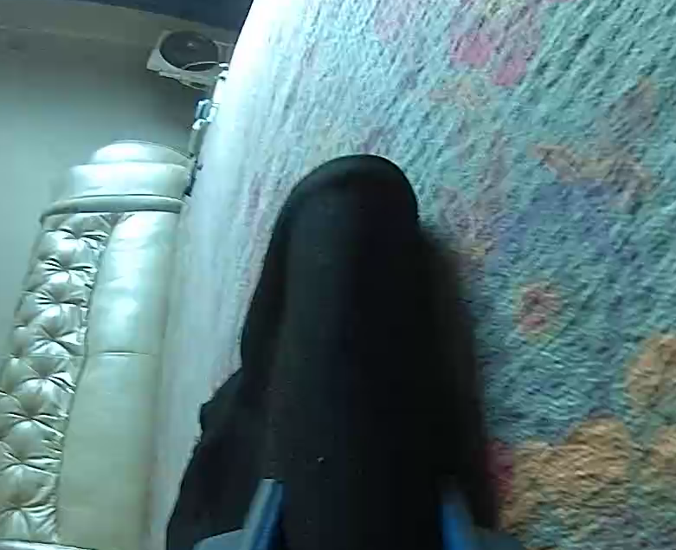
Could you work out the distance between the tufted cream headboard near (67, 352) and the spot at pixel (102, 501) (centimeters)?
Somewhere around 49.7 cm.
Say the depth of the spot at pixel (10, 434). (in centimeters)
Roughly 133.4 cm.
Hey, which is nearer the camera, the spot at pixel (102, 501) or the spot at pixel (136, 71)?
Closer: the spot at pixel (102, 501)
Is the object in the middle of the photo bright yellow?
No, it's black.
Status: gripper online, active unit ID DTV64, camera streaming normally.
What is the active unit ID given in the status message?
The active unit ID is DTV64.
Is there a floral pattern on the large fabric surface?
Yes, the fabric has a floral pattern.
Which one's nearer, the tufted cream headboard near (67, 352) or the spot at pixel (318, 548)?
The spot at pixel (318, 548).
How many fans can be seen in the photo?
There is one fan.
